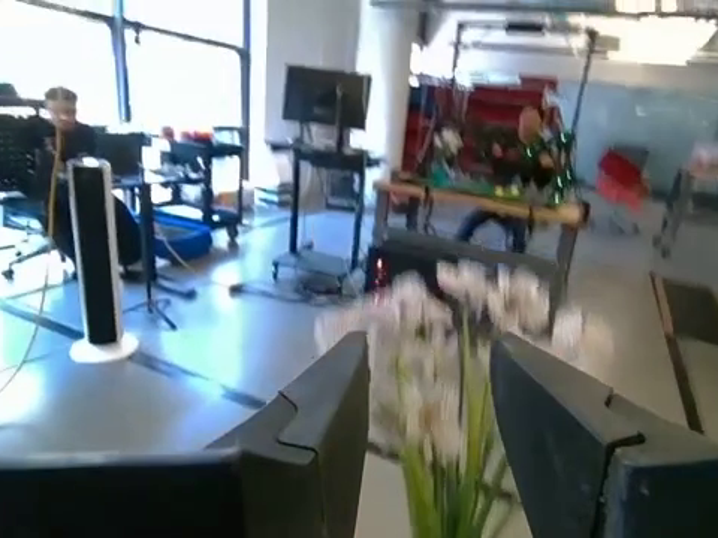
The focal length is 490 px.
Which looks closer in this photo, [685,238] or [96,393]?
[96,393]

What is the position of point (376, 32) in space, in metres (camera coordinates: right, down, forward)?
(0.185, -2.442, 4.978)

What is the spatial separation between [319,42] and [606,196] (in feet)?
10.935

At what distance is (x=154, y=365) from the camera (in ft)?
7.998

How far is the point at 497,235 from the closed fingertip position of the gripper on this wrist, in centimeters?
312.5

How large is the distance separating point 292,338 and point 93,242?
1.096 m

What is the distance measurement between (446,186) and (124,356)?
2038mm

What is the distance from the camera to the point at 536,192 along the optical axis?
113.90 inches

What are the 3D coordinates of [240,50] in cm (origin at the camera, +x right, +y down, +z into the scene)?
(-125.4, -233.1, 524.3)

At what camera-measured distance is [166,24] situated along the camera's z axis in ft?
14.646

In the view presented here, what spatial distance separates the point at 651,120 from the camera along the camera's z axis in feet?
14.265

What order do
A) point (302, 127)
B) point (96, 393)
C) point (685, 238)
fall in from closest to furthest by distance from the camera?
point (96, 393), point (302, 127), point (685, 238)

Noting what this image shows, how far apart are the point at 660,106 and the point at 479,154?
2.469 metres

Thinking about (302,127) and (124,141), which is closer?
(124,141)

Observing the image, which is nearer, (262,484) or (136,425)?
(262,484)

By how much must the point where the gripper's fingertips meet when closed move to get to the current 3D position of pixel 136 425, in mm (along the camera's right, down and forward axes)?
(-909, 611, 1908)

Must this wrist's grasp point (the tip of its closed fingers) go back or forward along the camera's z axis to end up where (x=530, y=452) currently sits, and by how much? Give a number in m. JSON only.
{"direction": "back", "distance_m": 0.027}

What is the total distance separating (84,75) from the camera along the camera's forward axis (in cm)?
396.3

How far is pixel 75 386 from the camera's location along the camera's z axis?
224.4 cm

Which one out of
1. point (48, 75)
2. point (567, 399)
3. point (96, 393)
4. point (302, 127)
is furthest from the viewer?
point (48, 75)

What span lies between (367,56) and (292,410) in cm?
547.9

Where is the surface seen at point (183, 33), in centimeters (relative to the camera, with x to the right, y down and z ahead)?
(-162.0, -218.6, 460.3)

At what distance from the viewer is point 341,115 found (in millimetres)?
3161

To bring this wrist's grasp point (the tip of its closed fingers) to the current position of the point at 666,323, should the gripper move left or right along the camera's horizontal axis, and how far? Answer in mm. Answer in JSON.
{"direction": "right", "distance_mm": 2309}

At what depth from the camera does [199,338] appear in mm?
2721

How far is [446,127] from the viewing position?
10.272 ft

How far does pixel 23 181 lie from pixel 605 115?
4.594 m
